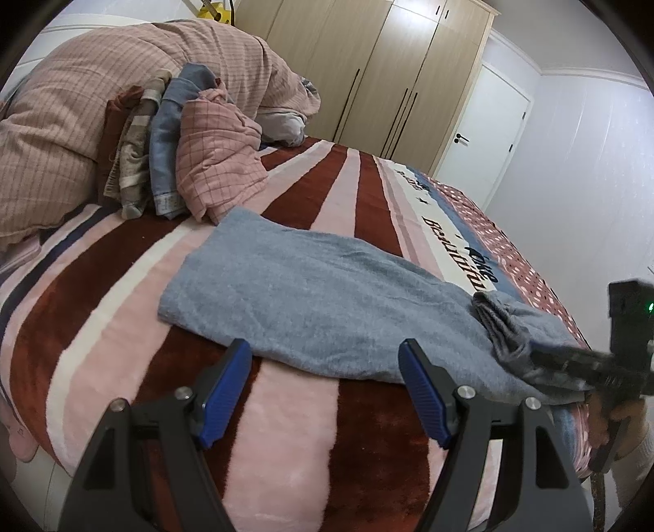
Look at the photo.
Straight-line distance, the white door at (487, 135) to pixel (165, 336): 3.192 m.
The estimated depth of the white door at (487, 135) from the camera is 2.079 m.
Depth-wise, of pixel (141, 239) and the striped bed blanket at (285, 429), the nearer is the striped bed blanket at (285, 429).
The picture puts pixel (426, 259) at a depth of 0.382 m.
